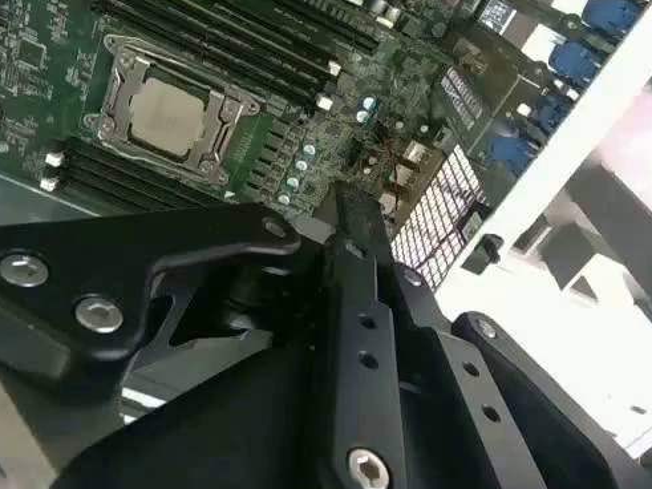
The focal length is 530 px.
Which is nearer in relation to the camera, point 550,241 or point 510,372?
point 510,372

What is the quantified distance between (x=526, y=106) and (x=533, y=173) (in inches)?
1.59

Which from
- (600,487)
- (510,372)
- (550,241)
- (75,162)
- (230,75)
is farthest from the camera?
(550,241)

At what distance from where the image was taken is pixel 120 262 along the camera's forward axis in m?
0.08

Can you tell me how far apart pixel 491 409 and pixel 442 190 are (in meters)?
0.22

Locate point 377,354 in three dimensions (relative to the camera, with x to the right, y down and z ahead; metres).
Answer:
(0.009, 0.018, 0.088)

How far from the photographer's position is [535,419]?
0.10 meters

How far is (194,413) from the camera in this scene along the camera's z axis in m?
0.07

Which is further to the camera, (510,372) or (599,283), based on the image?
(599,283)

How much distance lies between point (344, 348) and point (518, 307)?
0.39m

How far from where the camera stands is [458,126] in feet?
0.86

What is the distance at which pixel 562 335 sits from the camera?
458mm

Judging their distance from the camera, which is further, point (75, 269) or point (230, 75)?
point (230, 75)

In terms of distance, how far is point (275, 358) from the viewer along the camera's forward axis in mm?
89

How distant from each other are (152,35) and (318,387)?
0.30 metres

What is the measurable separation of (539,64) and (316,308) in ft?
0.55

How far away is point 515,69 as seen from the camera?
22.5 centimetres

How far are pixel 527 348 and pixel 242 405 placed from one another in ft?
1.44

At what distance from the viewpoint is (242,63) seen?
322mm

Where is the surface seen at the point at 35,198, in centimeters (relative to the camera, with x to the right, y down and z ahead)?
(-20.3, -3.2, 35.9)

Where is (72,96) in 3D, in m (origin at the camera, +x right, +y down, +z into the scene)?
(-0.165, -0.096, 0.335)

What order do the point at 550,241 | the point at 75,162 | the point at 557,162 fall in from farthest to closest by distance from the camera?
the point at 550,241
the point at 75,162
the point at 557,162

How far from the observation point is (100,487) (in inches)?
2.20
